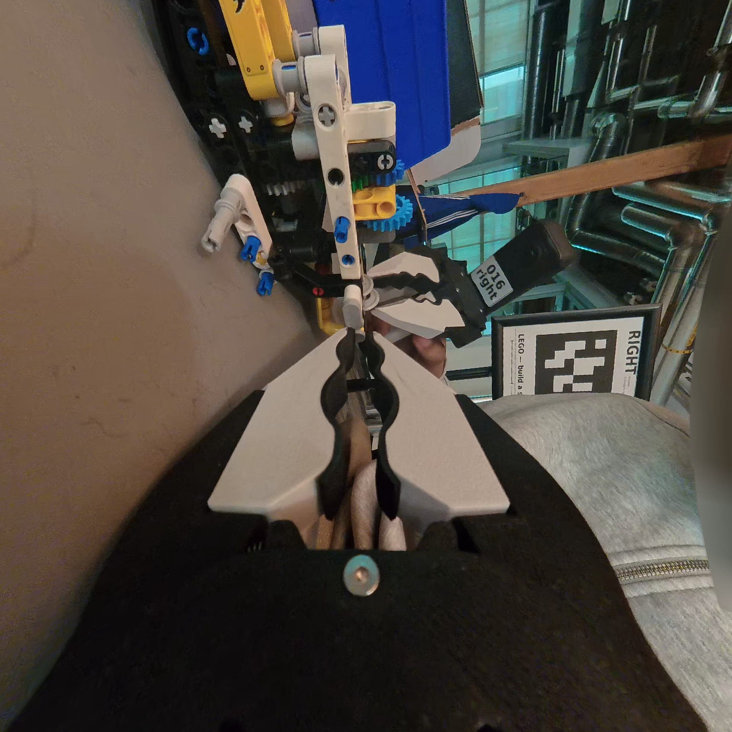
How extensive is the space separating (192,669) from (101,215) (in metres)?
0.085

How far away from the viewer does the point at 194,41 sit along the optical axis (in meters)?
0.079

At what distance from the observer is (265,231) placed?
4.43 inches

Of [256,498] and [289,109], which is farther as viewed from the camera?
[289,109]

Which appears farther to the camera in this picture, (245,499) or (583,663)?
(245,499)

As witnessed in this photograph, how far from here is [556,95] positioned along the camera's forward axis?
4.259 m

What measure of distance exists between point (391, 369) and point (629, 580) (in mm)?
223

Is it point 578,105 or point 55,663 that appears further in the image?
point 578,105

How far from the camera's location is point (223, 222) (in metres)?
0.088

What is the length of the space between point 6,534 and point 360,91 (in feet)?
1.204

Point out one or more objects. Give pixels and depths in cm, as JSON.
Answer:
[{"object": "model", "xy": [337, 158], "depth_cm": 9.4}, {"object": "framed marker sign", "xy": [570, 356], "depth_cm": 65.6}]

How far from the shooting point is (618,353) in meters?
0.635

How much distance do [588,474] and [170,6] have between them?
1.190 feet

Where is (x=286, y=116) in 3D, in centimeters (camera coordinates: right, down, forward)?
(-2.4, -7.5, 9.2)

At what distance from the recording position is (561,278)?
3829 millimetres

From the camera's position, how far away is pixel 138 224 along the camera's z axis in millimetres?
75

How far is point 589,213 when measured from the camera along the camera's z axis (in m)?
3.419

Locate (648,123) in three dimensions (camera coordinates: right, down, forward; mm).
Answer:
(2719, -2334, 2954)
